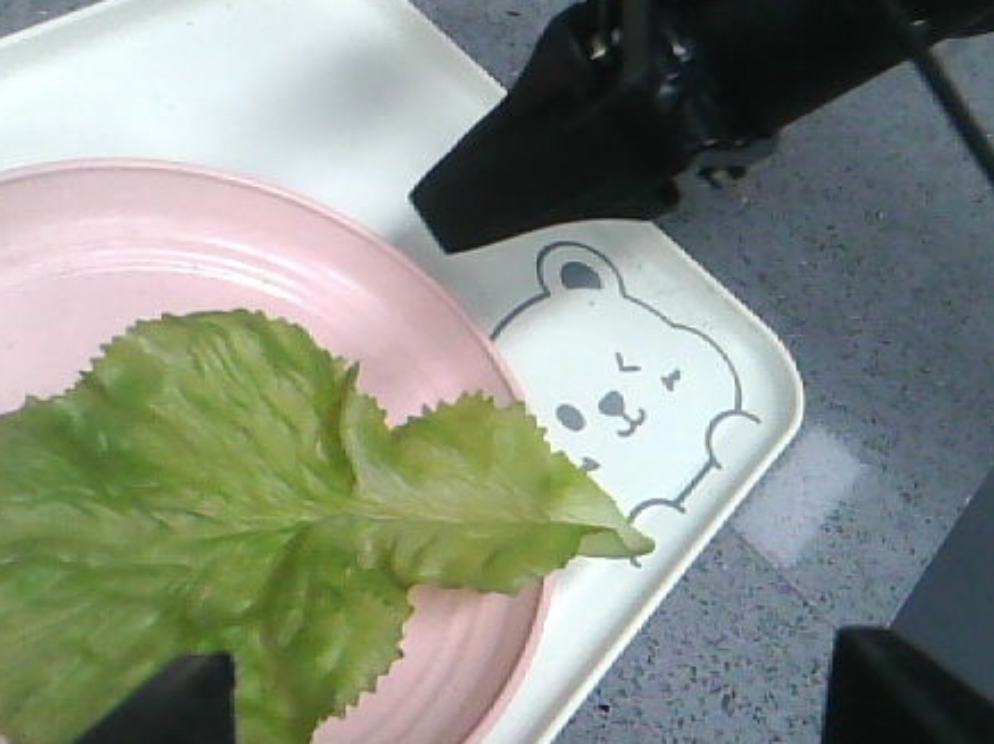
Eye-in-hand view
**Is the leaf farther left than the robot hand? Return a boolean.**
true

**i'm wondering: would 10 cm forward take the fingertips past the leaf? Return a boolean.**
false

